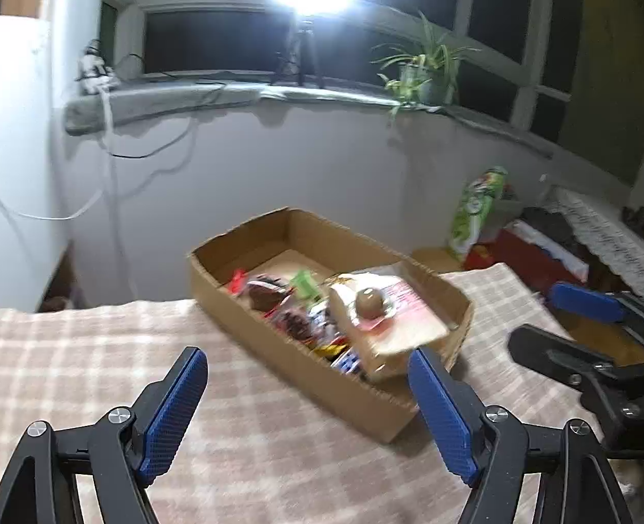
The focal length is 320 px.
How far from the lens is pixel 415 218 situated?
907 mm

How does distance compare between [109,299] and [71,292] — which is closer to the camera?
[71,292]

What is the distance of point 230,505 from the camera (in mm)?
165

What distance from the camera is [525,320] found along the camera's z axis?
0.38 metres

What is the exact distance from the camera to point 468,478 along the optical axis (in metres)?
0.06

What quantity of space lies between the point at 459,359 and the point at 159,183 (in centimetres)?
64.3

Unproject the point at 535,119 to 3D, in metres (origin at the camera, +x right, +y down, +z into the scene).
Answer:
(1.493, -0.986, 1.653)

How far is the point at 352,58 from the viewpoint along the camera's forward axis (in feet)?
4.09

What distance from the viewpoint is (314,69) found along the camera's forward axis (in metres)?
0.63

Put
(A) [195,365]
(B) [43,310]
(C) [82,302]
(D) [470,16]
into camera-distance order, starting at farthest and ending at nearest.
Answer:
(D) [470,16]
(C) [82,302]
(B) [43,310]
(A) [195,365]

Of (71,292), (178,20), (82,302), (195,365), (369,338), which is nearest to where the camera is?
(195,365)

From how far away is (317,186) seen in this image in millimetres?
737

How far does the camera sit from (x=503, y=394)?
0.27 meters

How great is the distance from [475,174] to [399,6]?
3.343ft

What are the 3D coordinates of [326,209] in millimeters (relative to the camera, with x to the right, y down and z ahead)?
(12, -131, 782)

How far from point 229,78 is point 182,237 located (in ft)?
2.65

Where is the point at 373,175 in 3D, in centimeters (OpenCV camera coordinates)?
(13.2, -21.8, 77.4)

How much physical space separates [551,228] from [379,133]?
74.3 centimetres

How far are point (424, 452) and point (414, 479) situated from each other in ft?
0.09

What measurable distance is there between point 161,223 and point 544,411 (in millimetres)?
772

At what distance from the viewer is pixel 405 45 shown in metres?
1.26

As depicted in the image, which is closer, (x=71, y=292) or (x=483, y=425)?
(x=483, y=425)

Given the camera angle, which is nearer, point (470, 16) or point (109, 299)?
point (109, 299)
